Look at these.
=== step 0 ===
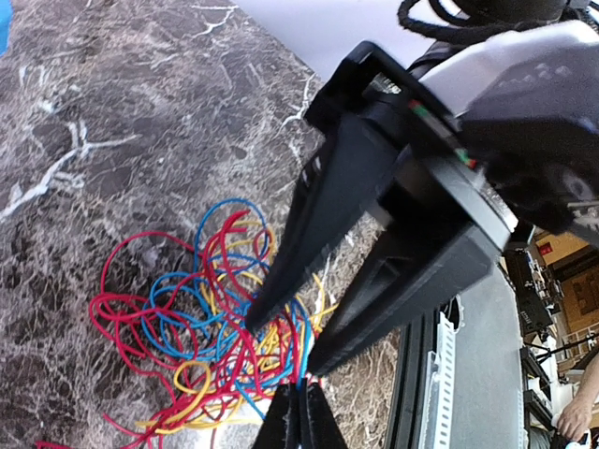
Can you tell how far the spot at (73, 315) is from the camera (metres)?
I'd estimate 0.140 m.
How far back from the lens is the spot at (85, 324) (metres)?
That's 0.142 m.
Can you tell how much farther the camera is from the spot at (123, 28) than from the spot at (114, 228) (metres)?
Looks like 0.075 m.
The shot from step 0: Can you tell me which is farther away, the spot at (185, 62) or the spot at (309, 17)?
The spot at (309, 17), I'd say.
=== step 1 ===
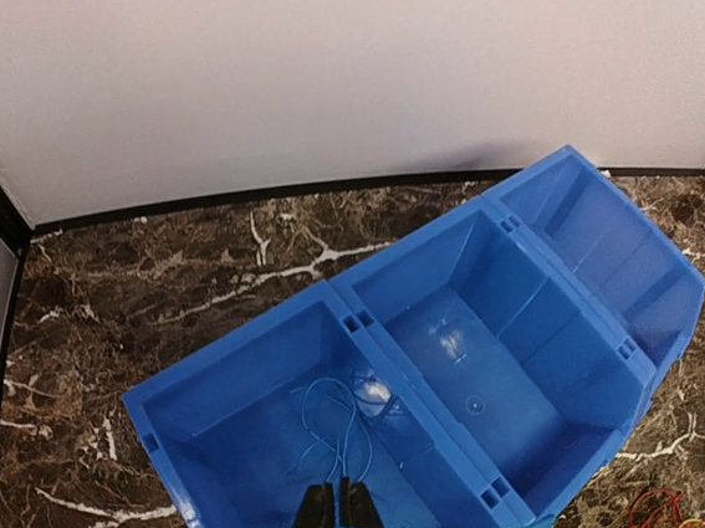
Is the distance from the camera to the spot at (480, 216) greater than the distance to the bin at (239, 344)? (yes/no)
Yes.
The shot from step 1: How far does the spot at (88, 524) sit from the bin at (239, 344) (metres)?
My estimate is 0.227 m.
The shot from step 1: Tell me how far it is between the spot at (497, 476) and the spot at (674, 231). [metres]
Looks like 0.518 m.
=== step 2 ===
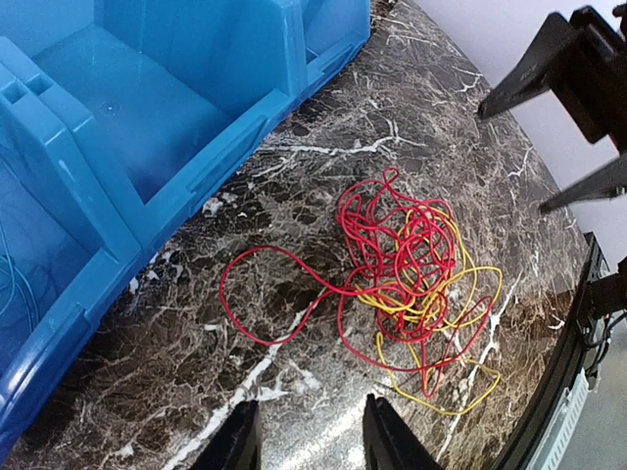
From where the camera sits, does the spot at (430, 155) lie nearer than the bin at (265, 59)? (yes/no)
No.
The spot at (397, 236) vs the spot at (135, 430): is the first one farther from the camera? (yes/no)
Yes.
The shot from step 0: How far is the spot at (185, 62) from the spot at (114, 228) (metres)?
Close to 0.204 m.
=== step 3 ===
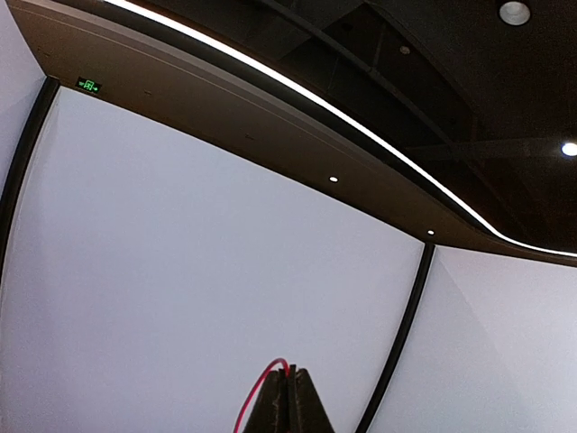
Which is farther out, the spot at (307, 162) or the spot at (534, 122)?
I'd go with the spot at (307, 162).
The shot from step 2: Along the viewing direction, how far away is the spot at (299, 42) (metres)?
Looks like 0.197 m.
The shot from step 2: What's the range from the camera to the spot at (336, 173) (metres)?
0.284 m, roughly.
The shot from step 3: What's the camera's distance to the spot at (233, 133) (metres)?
3.273 m.
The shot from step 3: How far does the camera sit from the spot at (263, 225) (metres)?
0.734 m or so.
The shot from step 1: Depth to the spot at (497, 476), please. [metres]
Maybe 0.218 m.
